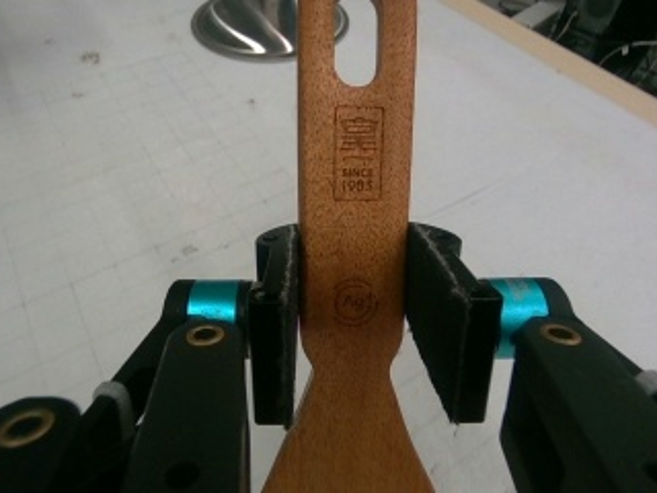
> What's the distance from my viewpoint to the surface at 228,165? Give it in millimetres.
295 mm or so.
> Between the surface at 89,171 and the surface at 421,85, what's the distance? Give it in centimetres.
About 25.9 cm apart.
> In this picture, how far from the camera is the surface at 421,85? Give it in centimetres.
36.4 cm from the camera.
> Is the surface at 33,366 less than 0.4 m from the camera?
yes
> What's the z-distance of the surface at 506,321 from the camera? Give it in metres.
Roughly 0.076 m.
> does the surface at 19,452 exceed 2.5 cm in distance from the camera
yes
